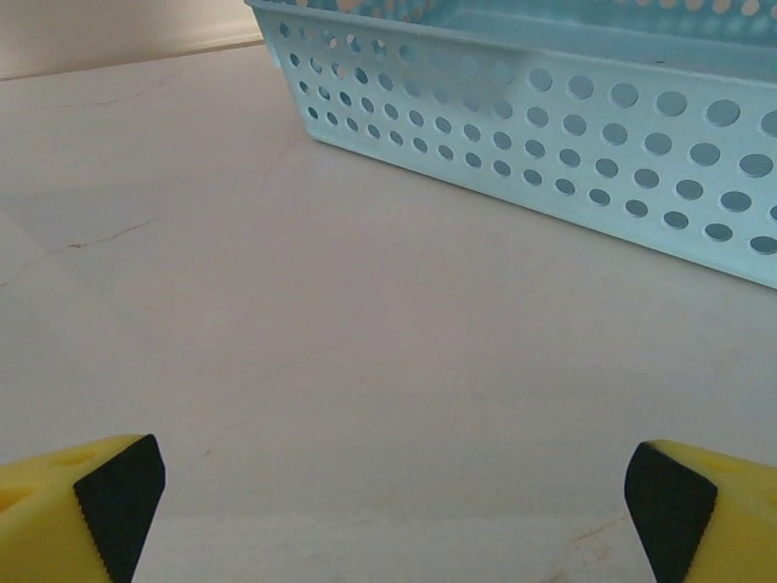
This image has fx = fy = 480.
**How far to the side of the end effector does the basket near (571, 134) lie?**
69 mm to the right or so.

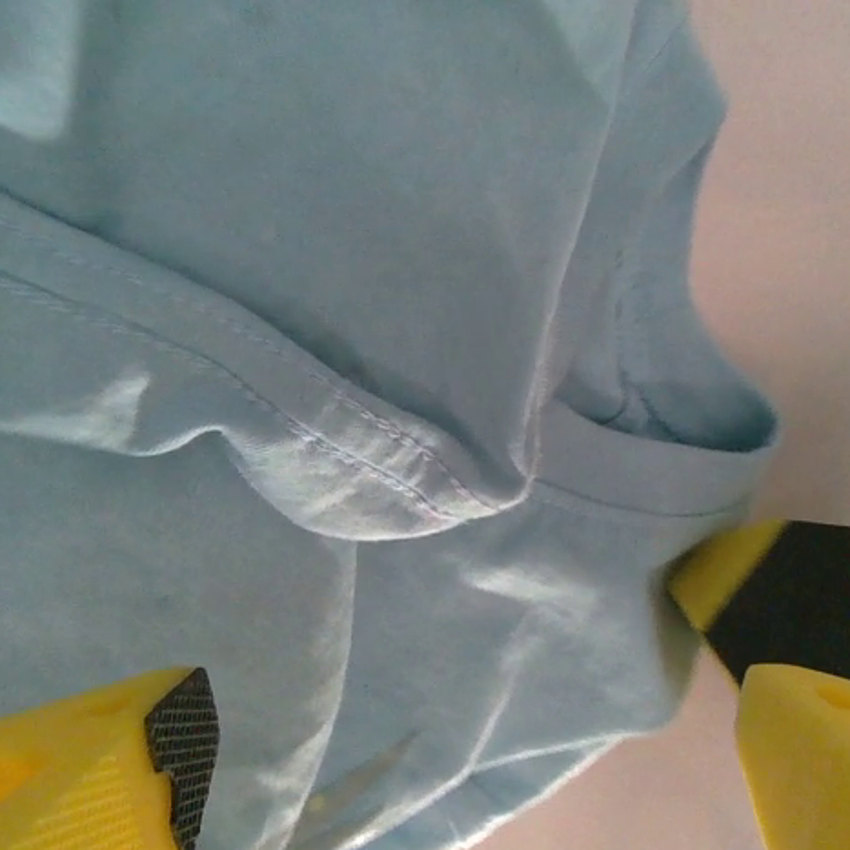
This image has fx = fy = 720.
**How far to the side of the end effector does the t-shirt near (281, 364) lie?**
28 mm to the left or so.

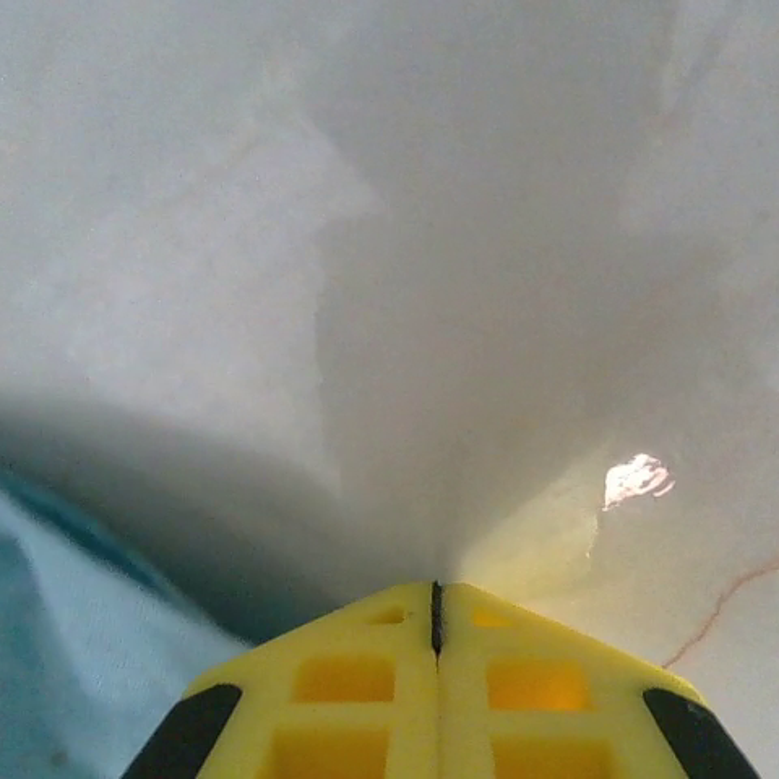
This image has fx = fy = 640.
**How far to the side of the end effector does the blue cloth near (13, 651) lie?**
64 mm to the left or so.

